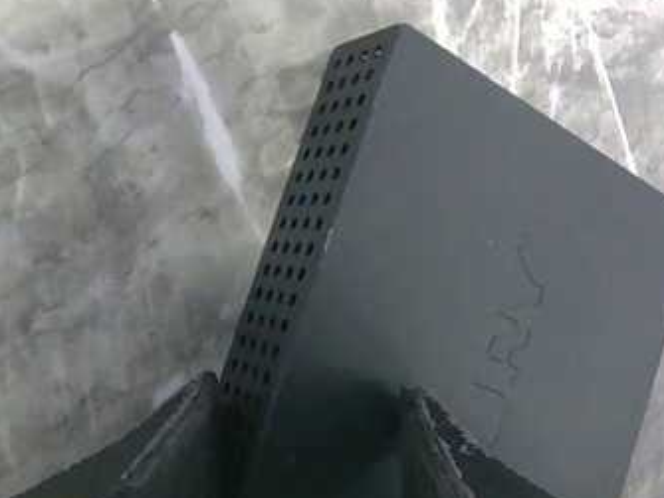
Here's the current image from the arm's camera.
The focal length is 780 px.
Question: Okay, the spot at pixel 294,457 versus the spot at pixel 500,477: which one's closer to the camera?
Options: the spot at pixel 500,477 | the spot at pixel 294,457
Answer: the spot at pixel 500,477

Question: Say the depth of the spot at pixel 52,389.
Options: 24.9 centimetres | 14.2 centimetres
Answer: 14.2 centimetres

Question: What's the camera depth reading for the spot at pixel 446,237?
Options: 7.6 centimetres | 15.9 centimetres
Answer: 15.9 centimetres

